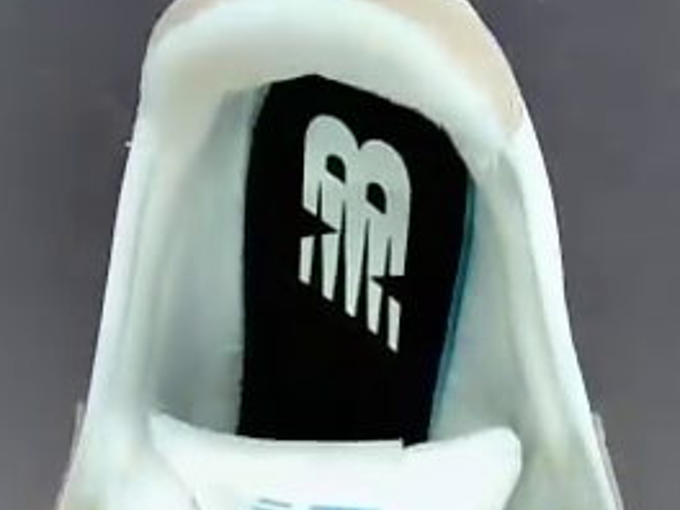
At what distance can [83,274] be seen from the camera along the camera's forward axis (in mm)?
187

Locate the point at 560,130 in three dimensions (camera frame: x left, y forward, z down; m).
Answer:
(-0.076, 0.175, -0.045)

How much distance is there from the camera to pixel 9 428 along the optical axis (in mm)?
199

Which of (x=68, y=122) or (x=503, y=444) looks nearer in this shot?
(x=503, y=444)

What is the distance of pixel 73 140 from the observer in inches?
7.06

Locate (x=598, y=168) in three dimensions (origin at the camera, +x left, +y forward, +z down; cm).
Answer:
(-9.1, 17.7, -3.3)

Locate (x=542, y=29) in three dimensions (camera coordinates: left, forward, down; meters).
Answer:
(-0.070, 0.170, -0.080)

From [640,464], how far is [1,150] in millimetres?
290

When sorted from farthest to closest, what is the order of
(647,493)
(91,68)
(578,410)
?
(647,493), (91,68), (578,410)

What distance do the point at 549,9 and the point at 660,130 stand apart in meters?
0.059

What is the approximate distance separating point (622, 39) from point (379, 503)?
174 mm

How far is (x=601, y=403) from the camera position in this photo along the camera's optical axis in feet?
0.625

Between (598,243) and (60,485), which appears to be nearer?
(598,243)

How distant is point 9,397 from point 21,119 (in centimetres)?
11.6

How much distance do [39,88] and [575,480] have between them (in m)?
0.210

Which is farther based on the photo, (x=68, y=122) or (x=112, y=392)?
(x=68, y=122)

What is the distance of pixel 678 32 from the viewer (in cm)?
16.7

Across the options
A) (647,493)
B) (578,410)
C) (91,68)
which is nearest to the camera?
(578,410)

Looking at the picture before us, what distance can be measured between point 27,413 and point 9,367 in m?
0.022

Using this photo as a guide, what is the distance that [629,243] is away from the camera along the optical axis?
0.180 meters

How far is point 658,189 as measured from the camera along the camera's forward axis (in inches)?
6.96

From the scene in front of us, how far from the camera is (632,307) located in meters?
0.184

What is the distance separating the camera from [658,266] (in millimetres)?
181
